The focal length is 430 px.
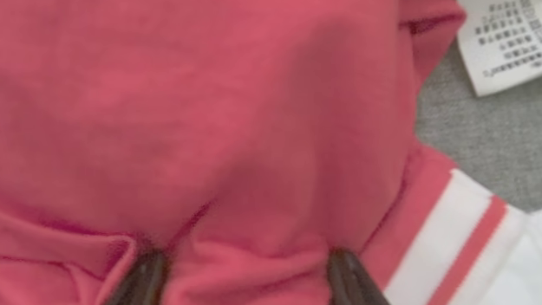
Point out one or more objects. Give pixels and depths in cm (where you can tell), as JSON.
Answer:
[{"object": "garment", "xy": [107, 73]}, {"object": "label", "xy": [514, 24], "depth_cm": 12.9}]

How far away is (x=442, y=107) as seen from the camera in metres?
0.12

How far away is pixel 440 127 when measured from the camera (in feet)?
0.40

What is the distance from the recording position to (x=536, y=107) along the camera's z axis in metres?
0.12

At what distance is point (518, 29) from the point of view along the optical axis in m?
0.13
